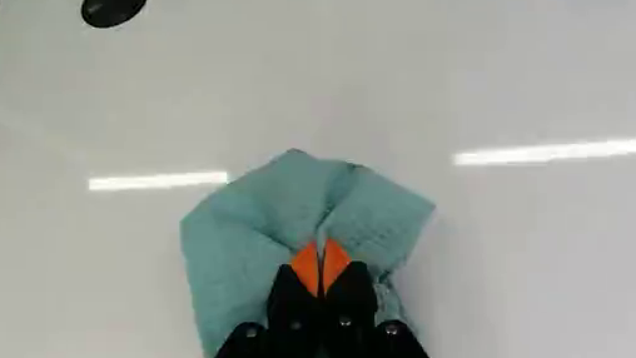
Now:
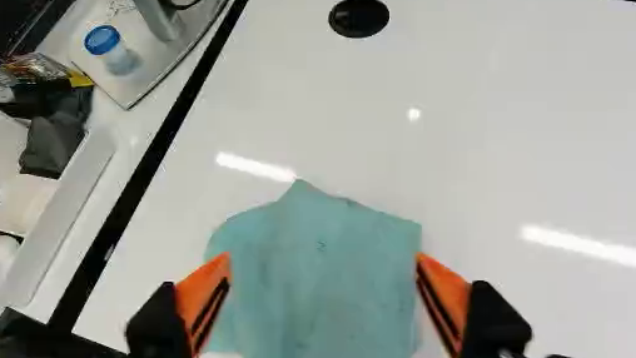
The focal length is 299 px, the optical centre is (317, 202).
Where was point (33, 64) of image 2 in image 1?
out of view
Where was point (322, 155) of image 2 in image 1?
[87, 179]
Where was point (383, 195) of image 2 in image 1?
[159, 205]
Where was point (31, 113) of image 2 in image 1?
out of view
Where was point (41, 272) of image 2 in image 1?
out of view
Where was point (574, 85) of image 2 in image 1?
[346, 18]
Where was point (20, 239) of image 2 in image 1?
out of view
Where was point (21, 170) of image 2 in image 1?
out of view
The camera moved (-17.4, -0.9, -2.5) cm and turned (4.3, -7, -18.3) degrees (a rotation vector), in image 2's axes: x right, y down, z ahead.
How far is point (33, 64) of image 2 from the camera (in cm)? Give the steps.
Match in image 1: out of view, so can't triangulate
Depth by eye ~ 44.1 cm
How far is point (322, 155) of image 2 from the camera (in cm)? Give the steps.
Match in image 1: (87, 179)
Lens distortion: small
With the camera's turn undone = (87, 179) rotated by (-4.3, 7, 18.3) degrees = (155, 143)
Disparity in x = 155 - 322 = -167 px
Pixels from centre = 155 - 317 = -162 px
Depth = (focal length * move right - pixels from centre * move ahead) / disparity = (299 * (-17.4) - (-162) * (-2.5)) / (-167) = (-5202.6 - 405) / (-167) = -5607.6 / (-167) = 33.6 cm
